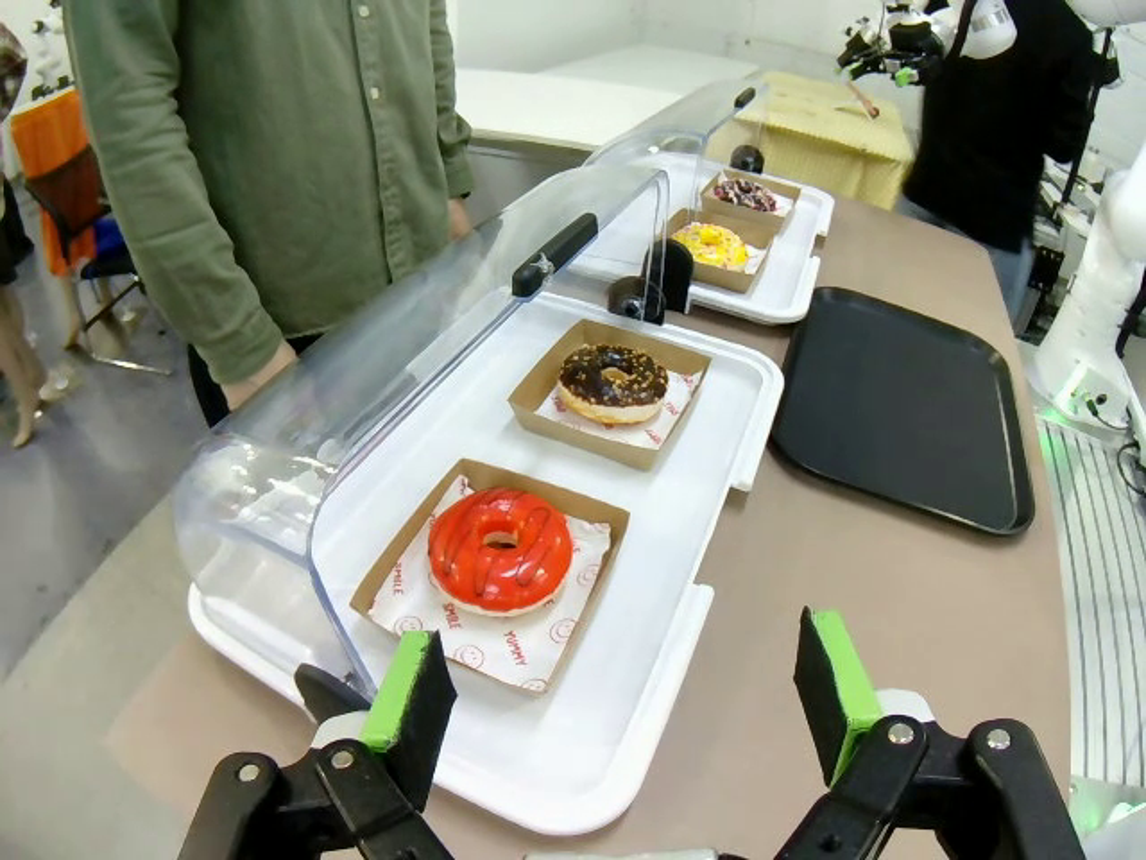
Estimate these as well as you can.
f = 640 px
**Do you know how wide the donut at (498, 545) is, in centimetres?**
9.2

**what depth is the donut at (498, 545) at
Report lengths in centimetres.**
41.0

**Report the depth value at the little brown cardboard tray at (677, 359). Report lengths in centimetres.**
58.8

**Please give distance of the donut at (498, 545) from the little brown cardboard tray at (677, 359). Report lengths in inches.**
10.7

